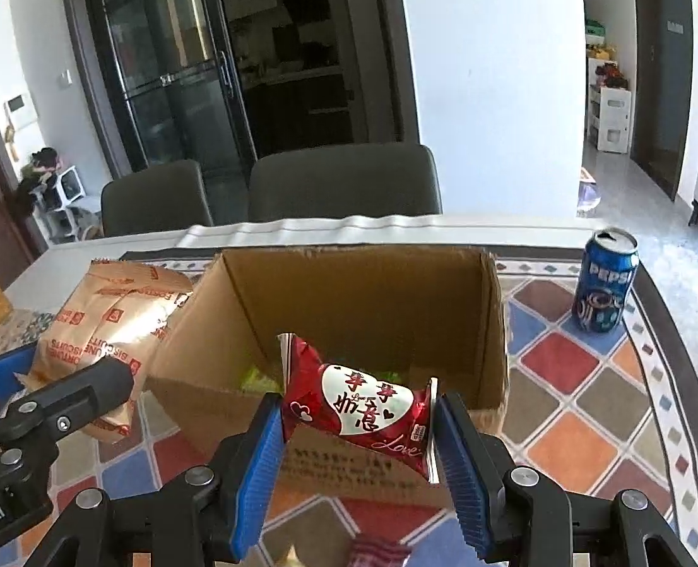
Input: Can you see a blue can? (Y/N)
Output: Y.
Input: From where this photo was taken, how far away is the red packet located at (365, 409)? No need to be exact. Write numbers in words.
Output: Eleven centimetres.
